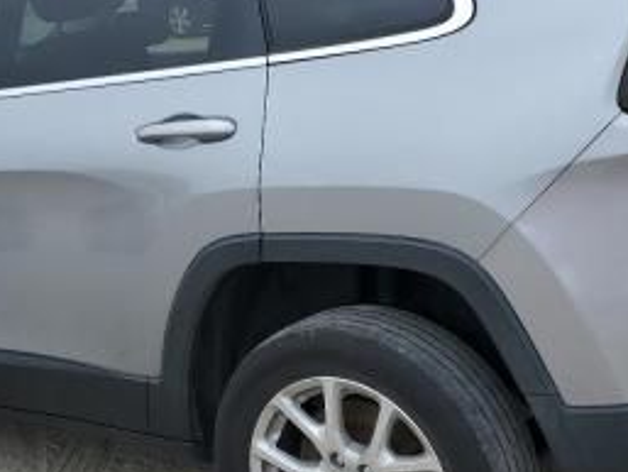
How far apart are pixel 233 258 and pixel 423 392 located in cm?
56

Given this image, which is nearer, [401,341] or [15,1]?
[401,341]

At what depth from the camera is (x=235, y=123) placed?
294cm

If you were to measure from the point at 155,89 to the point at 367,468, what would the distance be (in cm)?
104

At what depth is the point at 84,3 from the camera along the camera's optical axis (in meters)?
3.36

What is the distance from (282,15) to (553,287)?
3.02ft

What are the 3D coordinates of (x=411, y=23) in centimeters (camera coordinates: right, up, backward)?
(21, 46, -279)

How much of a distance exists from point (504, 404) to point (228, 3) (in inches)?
45.4

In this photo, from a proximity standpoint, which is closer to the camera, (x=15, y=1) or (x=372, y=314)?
(x=372, y=314)

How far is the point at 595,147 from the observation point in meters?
2.51

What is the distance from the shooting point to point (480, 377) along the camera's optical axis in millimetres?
2758

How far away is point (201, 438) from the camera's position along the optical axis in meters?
3.22

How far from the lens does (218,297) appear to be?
3.06m

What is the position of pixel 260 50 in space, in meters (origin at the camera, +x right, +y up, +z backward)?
(-0.13, 0.43, -2.98)

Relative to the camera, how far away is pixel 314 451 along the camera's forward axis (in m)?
3.01

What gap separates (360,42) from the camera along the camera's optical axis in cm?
285

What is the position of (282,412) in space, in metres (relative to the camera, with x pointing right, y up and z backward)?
(-0.08, -0.41, -2.96)

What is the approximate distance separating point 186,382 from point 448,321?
2.16 feet

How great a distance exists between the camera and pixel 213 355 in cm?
317

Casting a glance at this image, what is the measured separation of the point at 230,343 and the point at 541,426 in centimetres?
85
